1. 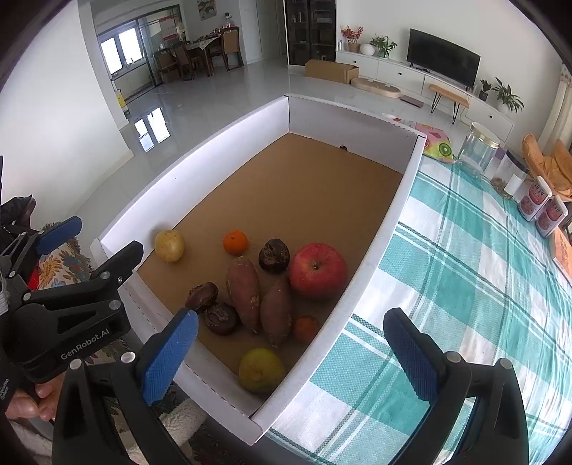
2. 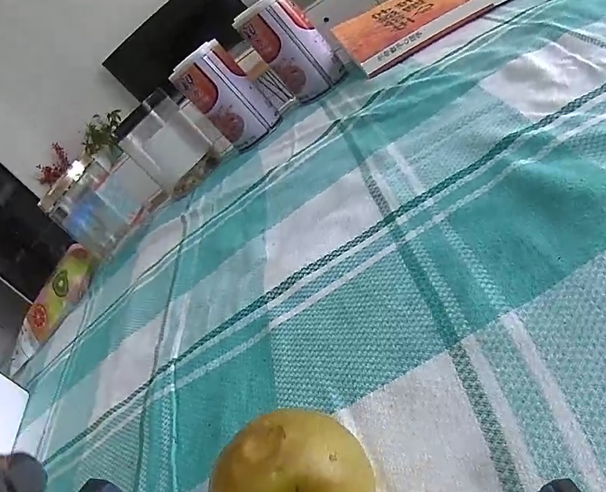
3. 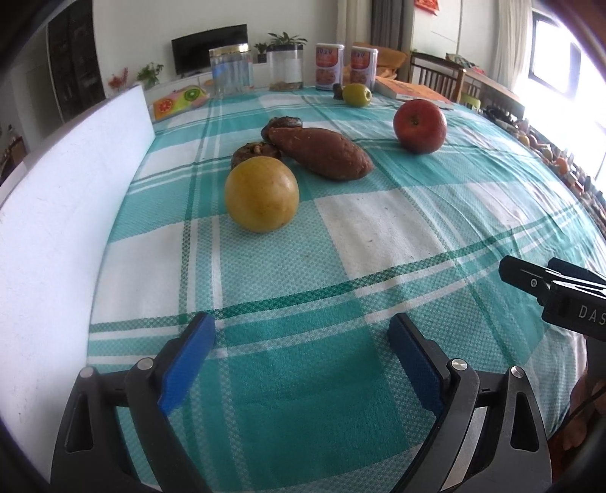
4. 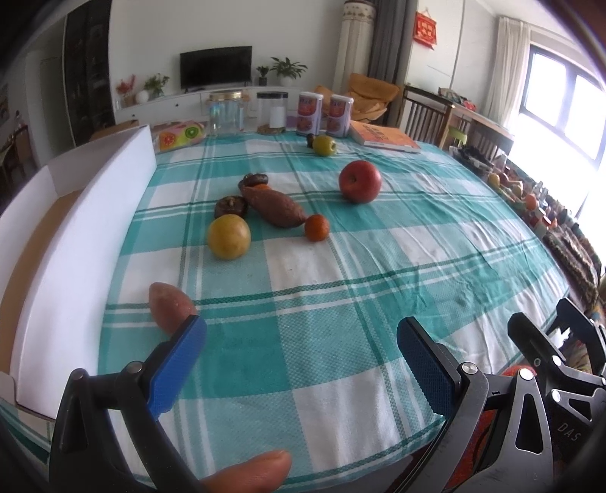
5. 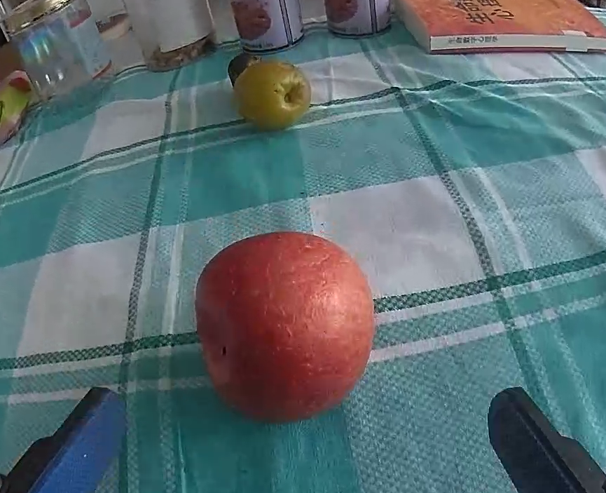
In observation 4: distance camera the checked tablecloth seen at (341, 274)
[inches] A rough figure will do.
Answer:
10
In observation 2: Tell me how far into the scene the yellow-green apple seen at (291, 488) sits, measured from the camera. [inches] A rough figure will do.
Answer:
4
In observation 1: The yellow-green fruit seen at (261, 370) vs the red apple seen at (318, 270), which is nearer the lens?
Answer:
yellow-green fruit
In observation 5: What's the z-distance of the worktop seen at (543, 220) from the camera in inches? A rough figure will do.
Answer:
8
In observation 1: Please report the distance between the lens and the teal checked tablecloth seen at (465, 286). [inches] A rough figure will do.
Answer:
10
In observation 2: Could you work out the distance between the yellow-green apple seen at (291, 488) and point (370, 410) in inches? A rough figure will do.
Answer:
2
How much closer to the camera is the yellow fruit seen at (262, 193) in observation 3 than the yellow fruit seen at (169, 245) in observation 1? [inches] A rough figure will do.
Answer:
6
